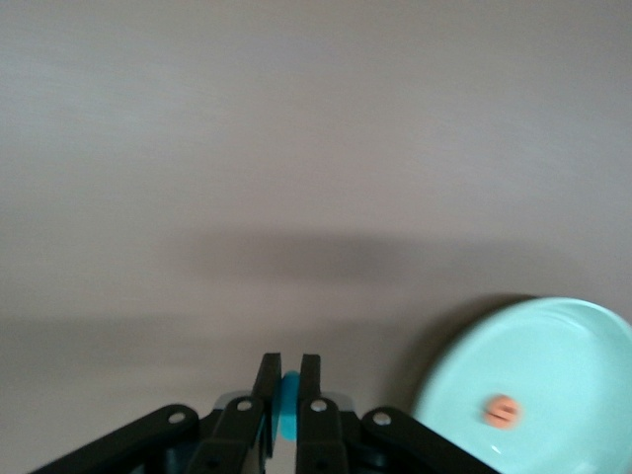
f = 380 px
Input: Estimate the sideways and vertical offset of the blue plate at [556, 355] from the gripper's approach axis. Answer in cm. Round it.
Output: 20 centimetres right, 5 centimetres down
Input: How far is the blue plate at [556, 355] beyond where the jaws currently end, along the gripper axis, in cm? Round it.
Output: 13 centimetres
